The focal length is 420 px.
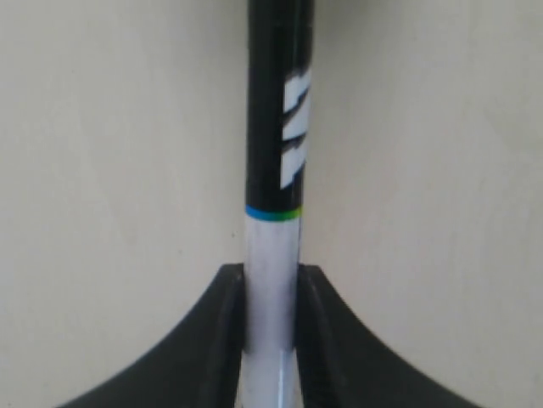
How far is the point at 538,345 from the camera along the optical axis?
0.507 ft

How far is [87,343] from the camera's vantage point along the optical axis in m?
0.16

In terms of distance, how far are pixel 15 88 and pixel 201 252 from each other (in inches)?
3.28

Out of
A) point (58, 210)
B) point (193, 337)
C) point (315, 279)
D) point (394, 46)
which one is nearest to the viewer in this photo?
point (193, 337)

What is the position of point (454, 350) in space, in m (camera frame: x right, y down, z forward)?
(0.068, 0.061, 0.157)

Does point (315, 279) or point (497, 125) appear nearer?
point (315, 279)

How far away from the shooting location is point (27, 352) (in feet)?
0.55

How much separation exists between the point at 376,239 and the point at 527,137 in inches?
2.28

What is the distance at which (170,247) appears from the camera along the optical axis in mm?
152

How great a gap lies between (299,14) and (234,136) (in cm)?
6.5

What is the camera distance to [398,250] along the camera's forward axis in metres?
0.15

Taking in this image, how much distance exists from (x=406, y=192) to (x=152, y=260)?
0.09m

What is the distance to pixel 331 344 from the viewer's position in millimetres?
77

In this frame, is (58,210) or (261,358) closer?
(261,358)

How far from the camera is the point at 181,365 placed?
7.0cm

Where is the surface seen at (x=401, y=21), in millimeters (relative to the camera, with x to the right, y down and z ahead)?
(40, -50, 129)

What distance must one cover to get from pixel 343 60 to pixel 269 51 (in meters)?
0.06

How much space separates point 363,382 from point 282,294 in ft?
0.12

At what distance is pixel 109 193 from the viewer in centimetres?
14.8

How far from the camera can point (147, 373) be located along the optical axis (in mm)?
67

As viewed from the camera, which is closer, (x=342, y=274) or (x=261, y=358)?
(x=261, y=358)

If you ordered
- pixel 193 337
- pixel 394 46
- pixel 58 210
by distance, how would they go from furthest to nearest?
pixel 58 210, pixel 394 46, pixel 193 337

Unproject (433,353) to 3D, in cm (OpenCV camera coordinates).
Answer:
(6.1, 6.3, 15.7)
